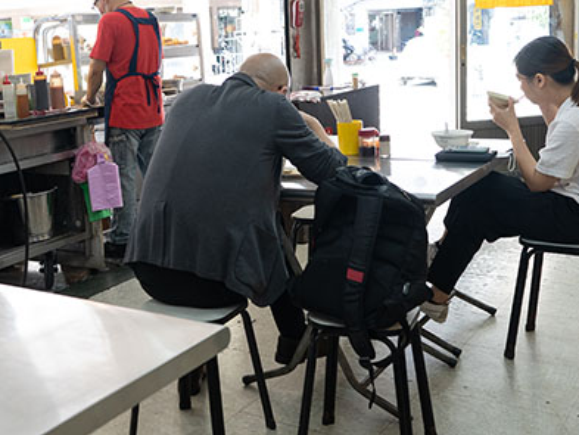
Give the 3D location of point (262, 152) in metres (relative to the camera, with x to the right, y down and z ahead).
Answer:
(-0.09, -0.21, 2.79)

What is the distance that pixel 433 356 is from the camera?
369 centimetres

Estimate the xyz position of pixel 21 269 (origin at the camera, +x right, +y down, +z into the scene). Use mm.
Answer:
(-1680, 328, 5153)

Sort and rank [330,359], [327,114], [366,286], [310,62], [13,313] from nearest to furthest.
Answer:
[13,313]
[366,286]
[330,359]
[327,114]
[310,62]

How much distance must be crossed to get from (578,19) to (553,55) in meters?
4.32

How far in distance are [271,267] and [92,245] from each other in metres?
2.35

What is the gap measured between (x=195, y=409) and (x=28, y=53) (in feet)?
14.6

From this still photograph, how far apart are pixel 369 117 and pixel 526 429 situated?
307 centimetres

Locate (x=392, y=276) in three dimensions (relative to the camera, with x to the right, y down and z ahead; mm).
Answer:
(301, 173, 2609)

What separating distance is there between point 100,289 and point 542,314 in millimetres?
2277

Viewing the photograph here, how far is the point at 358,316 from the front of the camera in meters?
2.60

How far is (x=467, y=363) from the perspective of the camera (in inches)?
144

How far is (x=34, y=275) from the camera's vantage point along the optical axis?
16.6ft

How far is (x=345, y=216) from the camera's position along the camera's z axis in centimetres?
263

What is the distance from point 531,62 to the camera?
3.69 m

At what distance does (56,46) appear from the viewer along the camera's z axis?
19.2ft

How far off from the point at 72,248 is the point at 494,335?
96.0 inches

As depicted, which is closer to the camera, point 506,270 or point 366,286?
point 366,286

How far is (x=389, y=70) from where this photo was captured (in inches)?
587

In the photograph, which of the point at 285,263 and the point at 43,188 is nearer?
the point at 285,263

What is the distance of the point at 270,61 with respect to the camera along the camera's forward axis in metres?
3.09

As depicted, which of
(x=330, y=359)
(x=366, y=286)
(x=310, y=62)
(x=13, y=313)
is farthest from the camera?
(x=310, y=62)

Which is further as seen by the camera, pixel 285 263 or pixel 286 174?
pixel 286 174
